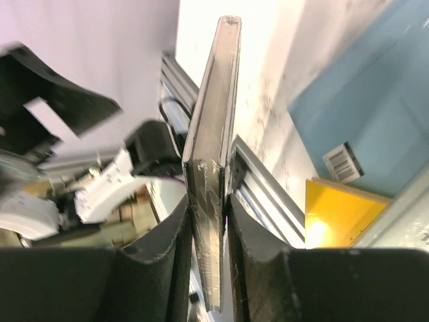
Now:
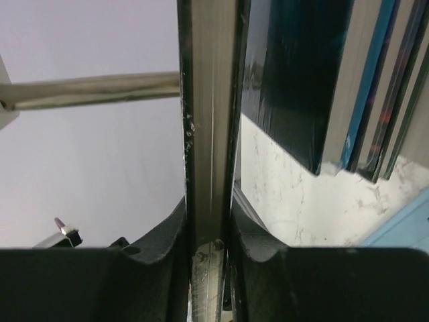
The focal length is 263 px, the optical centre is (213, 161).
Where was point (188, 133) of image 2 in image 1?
moved
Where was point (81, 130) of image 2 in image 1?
out of view
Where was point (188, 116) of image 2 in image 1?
moved
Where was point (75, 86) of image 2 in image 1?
out of view
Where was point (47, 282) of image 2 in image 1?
on the gripper
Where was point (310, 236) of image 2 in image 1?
[263, 82]
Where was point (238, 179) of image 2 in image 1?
[172, 48]
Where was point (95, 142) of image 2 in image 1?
out of view
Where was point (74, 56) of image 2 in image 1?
out of view
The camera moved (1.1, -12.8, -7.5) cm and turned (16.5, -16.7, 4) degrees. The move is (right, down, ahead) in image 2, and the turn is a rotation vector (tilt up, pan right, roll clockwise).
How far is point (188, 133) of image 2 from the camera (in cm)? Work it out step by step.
Same point in image 1: it moved, so can't triangulate
Depth by eye ≈ 7.4 cm
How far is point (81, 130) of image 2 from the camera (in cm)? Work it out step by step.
Same point in image 1: out of view, so can't triangulate
Depth by eye ≈ 61.1 cm
